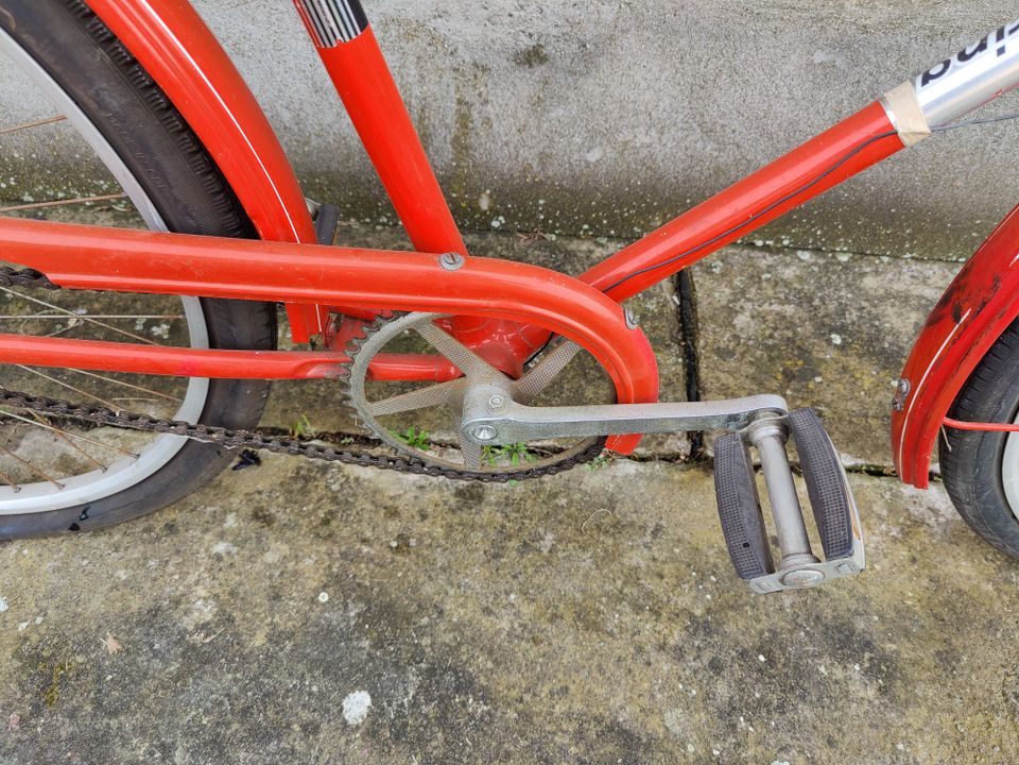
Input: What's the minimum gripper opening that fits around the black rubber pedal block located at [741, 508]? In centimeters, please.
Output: 2.4
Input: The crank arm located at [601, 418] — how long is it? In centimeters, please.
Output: 19.0
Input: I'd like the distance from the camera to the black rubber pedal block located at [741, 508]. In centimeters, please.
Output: 53.5
